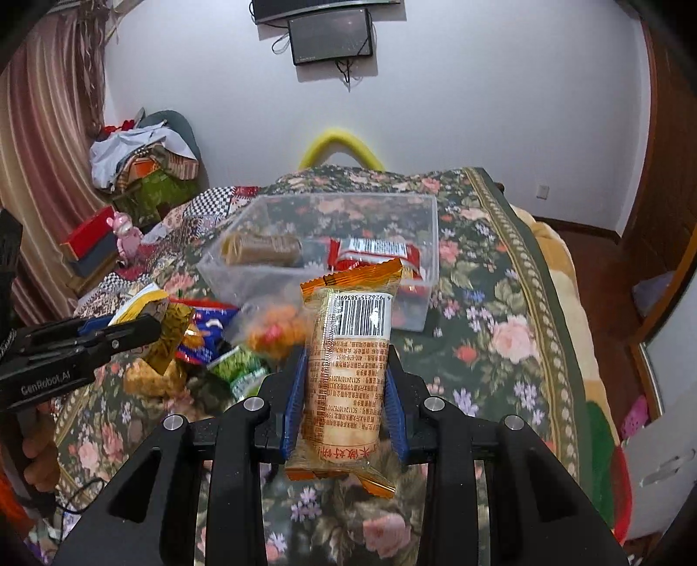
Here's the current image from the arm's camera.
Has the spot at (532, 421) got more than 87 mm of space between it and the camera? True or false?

True.

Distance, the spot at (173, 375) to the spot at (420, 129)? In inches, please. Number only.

57.7

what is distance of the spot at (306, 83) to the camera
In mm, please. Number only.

1097

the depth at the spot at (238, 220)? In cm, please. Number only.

33.4

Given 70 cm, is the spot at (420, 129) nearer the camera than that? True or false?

False.

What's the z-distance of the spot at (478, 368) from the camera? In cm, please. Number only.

21.4

